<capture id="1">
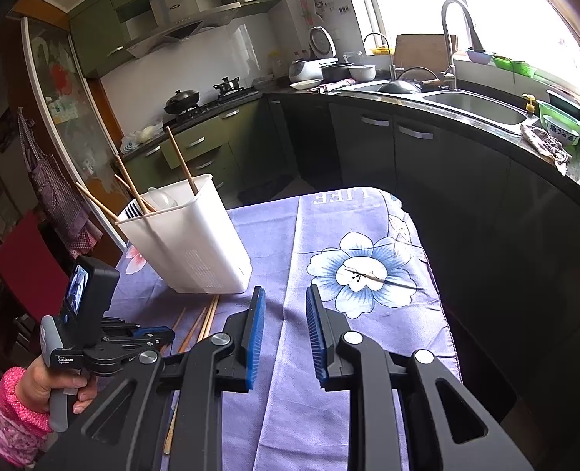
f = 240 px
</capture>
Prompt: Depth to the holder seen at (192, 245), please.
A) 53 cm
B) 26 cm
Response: B)

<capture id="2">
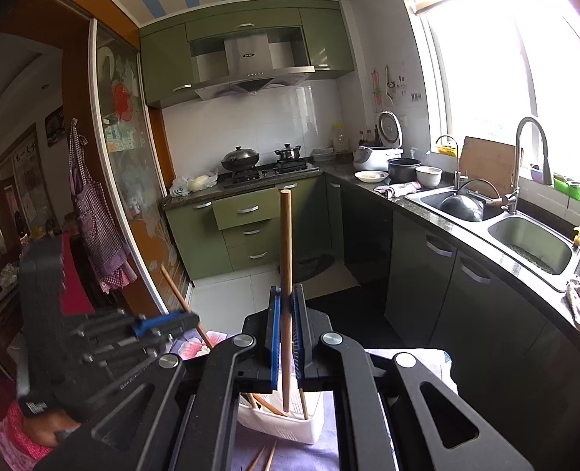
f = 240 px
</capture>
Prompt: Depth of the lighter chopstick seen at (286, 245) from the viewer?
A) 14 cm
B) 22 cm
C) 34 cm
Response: A)

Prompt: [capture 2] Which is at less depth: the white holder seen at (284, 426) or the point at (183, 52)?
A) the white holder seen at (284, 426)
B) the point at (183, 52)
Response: A)

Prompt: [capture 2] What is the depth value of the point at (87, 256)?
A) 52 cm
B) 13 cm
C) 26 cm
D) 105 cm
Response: D)

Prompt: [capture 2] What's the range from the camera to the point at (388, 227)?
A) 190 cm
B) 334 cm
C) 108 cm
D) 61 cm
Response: C)

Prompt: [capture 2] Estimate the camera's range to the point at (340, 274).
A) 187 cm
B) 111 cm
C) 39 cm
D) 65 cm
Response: A)

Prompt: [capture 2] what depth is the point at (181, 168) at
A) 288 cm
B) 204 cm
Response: B)

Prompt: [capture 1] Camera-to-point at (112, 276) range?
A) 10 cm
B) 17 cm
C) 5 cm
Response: B)

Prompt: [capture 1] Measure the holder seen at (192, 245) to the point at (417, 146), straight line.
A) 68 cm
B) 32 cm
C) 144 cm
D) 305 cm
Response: A)

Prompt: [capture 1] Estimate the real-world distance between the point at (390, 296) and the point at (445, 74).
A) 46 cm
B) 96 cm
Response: B)

